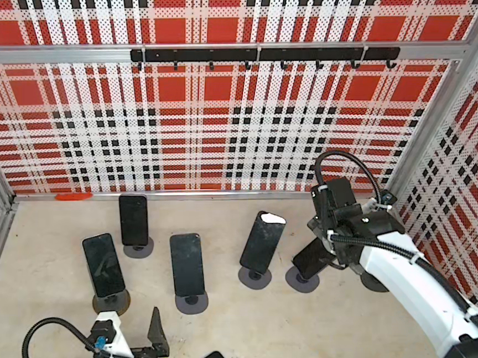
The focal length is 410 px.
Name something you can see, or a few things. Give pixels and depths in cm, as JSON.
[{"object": "black phone with pink edge", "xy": [264, 237], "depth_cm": 97.0}, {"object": "grey stand at back", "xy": [137, 251], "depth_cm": 110.5}, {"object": "black phone at back", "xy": [134, 210], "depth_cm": 101.1}, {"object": "black phone on wooden stand", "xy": [107, 276], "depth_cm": 92.5}, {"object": "grey stand of blue phone", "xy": [296, 282], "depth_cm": 103.4}, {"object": "black phone in centre", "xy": [187, 268], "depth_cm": 93.8}]
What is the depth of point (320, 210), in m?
0.688
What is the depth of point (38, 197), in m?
1.274
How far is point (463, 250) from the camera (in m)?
0.966
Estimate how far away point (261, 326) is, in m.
0.967
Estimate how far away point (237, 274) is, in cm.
105.8
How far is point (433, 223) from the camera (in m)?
1.078
